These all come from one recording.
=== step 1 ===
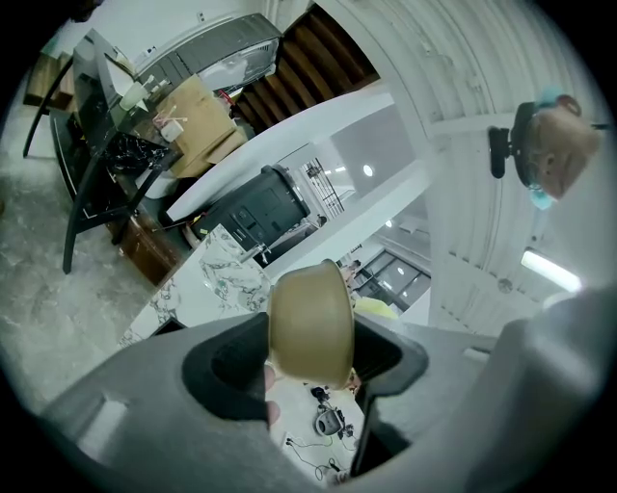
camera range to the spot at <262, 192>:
108.5 cm.
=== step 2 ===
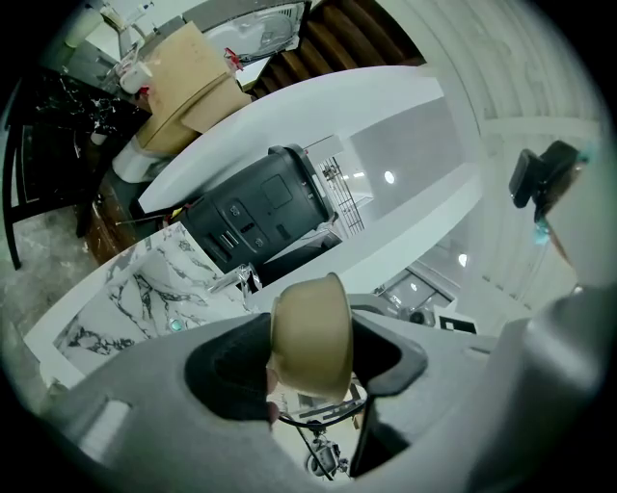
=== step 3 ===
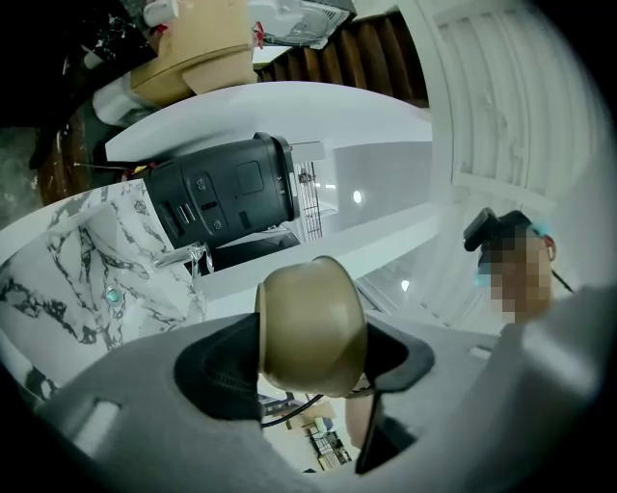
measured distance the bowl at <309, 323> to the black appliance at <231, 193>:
78.4 cm.
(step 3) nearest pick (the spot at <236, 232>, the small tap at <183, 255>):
The small tap at <183, 255>.
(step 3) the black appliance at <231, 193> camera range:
68.8 cm.
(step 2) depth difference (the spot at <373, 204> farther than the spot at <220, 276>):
456.4 cm.
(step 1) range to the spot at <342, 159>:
511.6 cm.
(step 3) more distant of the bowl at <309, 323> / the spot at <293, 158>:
The spot at <293, 158>.
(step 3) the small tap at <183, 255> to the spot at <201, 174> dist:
50.9 cm.
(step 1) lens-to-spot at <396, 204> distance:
108.5 cm.
